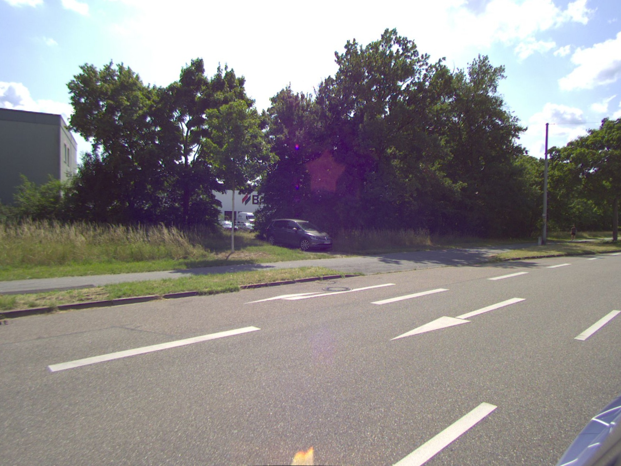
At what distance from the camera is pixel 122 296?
7.98m

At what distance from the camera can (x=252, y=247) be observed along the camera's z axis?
19.9 meters

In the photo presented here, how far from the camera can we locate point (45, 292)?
7.84 meters

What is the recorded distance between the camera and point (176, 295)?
865 centimetres

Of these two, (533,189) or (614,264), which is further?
(533,189)

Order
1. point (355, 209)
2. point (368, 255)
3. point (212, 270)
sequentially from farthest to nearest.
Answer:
point (355, 209) → point (368, 255) → point (212, 270)

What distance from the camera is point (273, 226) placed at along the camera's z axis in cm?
2233

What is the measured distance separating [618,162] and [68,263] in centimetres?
4140

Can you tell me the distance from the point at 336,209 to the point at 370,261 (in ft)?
34.0

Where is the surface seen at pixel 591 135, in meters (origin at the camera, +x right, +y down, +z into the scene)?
(27.15, -9.04, 38.31)

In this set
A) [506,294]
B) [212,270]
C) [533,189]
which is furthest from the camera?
[533,189]

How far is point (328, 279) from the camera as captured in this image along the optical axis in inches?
469

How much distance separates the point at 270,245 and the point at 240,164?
5.69m

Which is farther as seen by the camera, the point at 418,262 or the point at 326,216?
the point at 326,216

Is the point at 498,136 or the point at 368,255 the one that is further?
the point at 498,136

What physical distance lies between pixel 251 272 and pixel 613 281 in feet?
34.7

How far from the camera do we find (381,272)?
13.7m

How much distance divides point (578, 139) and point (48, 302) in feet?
151

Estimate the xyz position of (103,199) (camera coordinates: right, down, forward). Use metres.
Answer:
(-13.83, -2.12, 25.11)

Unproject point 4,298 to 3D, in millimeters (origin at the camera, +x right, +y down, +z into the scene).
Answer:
(-5687, 1163, 6941)

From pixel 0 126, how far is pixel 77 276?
85.2 ft

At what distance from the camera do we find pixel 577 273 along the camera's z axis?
13775 millimetres

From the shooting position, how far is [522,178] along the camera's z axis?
37347mm
